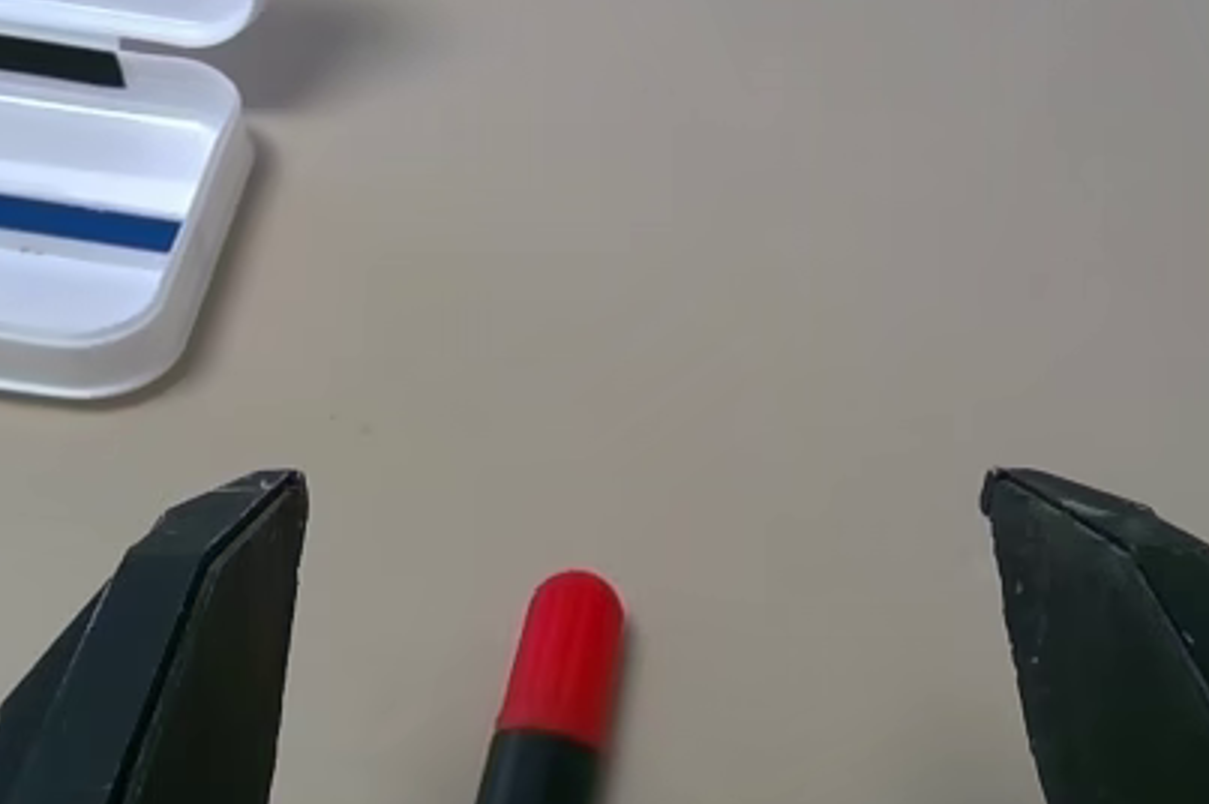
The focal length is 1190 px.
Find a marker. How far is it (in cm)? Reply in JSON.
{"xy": [532, 766], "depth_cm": 17.8}
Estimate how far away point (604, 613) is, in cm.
19.8
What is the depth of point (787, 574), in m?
0.218
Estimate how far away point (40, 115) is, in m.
0.262
